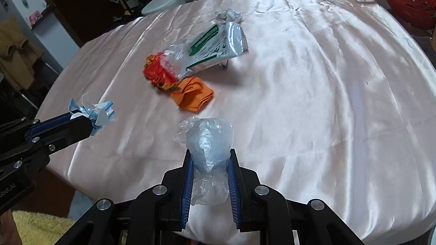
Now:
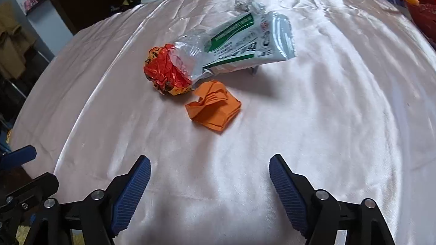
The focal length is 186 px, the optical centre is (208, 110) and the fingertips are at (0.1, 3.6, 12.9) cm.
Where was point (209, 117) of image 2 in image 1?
[189, 102]
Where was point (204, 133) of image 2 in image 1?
[186, 114]
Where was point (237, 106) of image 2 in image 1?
[210, 93]
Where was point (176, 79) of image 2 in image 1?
[165, 78]
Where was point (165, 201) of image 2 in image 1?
[157, 164]
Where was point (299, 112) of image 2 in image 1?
[258, 95]
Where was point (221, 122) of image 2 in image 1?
[197, 105]
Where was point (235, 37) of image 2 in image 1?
[208, 43]
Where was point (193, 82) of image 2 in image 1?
[179, 79]
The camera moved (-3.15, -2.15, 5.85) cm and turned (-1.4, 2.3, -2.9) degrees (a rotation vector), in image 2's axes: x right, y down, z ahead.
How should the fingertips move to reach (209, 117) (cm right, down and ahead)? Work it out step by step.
Match in image 1: (189, 102)
Lens distortion: small
With the camera's turn undone = (189, 102) rotated by (1.4, -2.3, 2.9) degrees = (182, 96)
Shift in x = 182 − 209 = -27 px
Pixels from centre = 182 − 208 = -26 px
Depth = (focal length × move right − pixels from centre × move ahead) ÷ shift = (186 × (-3.15) − (-26) × 5.85) ÷ (-27) = (-585.9 − (-152.1)) ÷ (-27) = -433.8 ÷ (-27) = 16.1 cm
Right of the camera = (x − centre x) × depth ÷ focal length = (209 − 208) × 16.1 ÷ 186 = 0.1 cm
Down from the camera = (y − centre y) × depth ÷ focal length = (117 − 110) × 16.1 ÷ 186 = 0.6 cm
Offset = (right, down, depth) − fingertips = (0.1, 0.6, 16.1) − (0.1, 3.6, 12.9) = (0.0, -3.0, 3.2) cm
Between the fingers? no
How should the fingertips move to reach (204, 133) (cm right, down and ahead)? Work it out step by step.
Match in image 1: (186, 114)
Lens distortion: small
With the camera's turn undone = (186, 114) rotated by (1.4, -2.3, 2.9) degrees = (178, 108)
Shift in x = 178 − 204 = -26 px
Pixels from centre = 178 − 208 = -30 px
Depth = (focal length × move right − pixels from centre × move ahead) ÷ shift = (186 × (-3.15) − (-30) × 5.85) ÷ (-26) = (-585.9 − (-175.5)) ÷ (-26) = -410.4 ÷ (-26) = 15.8 cm
Right of the camera = (x − centre x) × depth ÷ focal length = (204 − 208) × 15.8 ÷ 186 = -0.3 cm
Down from the camera = (y − centre y) × depth ÷ focal length = (133 − 110) × 15.8 ÷ 186 = 2.0 cm
Offset = (right, down, depth) − fingertips = (-0.3, 2.0, 15.8) − (0.1, 3.6, 12.9) = (-0.4, -1.6, 2.9) cm
Between the fingers? no
